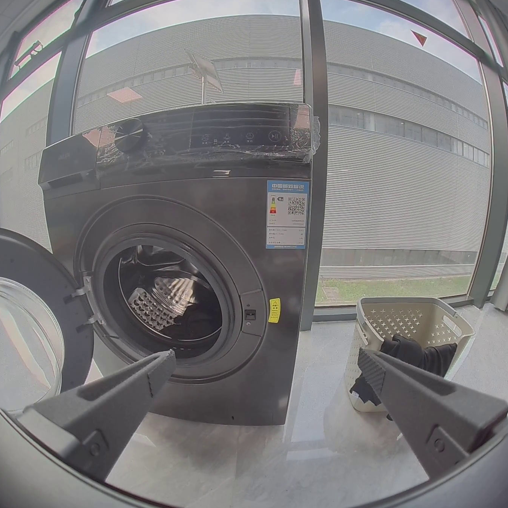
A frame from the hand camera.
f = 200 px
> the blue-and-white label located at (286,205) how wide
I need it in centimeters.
6.4
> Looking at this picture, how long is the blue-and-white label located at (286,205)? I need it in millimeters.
110
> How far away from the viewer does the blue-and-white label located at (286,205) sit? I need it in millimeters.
304
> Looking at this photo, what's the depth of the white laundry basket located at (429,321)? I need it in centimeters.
61.2
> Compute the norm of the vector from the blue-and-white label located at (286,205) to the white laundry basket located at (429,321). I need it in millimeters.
790
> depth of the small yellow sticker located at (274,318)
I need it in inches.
14.5
